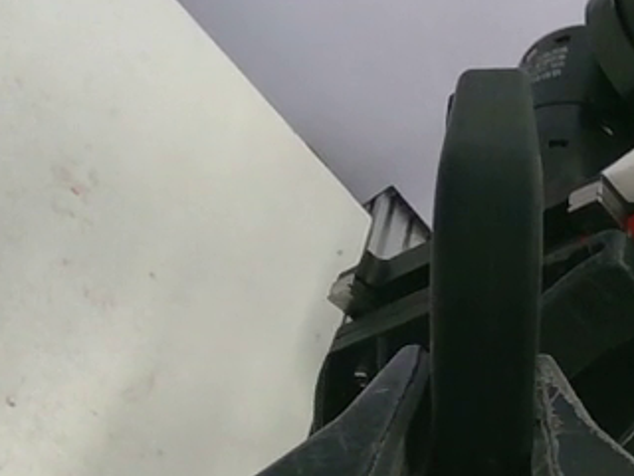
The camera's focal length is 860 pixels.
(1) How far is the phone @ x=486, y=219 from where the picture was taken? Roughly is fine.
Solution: 87 mm.
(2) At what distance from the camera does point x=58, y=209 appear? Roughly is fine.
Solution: 542 mm.
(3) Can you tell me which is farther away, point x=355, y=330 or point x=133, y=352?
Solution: Point x=133, y=352.
